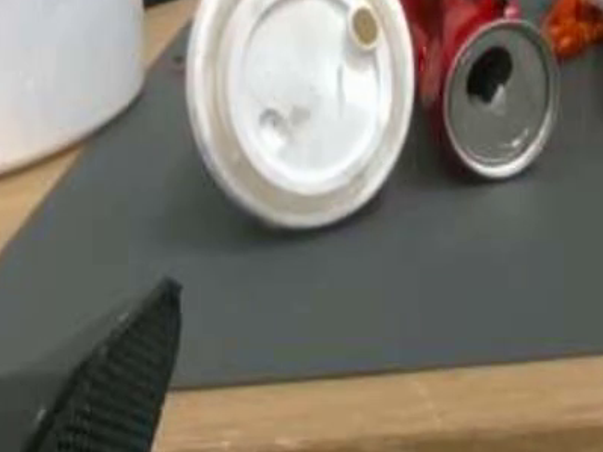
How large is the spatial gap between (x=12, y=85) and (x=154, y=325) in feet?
0.985

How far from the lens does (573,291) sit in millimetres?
242

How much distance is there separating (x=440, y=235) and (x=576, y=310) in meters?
0.066

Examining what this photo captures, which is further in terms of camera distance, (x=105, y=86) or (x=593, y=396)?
(x=105, y=86)

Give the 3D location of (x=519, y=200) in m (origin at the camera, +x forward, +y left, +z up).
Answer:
(0.297, -0.091, 0.008)

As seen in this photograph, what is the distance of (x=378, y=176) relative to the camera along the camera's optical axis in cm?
29.5

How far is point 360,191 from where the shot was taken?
0.967ft

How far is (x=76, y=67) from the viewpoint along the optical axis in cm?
40.3

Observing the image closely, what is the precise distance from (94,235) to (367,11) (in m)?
0.140

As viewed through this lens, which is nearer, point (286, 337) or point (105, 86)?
point (286, 337)

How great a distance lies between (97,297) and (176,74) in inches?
9.02

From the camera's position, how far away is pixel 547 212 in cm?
28.7

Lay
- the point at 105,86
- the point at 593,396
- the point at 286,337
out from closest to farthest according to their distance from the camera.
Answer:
the point at 593,396, the point at 286,337, the point at 105,86

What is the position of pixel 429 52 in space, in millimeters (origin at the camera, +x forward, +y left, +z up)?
(348, -62, 62)

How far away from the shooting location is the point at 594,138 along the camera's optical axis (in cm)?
33.3

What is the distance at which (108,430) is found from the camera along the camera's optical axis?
0.099 metres

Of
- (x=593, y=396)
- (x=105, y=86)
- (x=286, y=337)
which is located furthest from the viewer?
(x=105, y=86)

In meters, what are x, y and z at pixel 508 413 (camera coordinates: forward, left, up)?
(0.202, -0.059, -0.040)

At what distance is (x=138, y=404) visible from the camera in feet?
0.354

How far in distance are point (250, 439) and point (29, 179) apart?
0.745 ft

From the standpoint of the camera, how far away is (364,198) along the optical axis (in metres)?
0.299

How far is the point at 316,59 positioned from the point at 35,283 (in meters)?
0.129
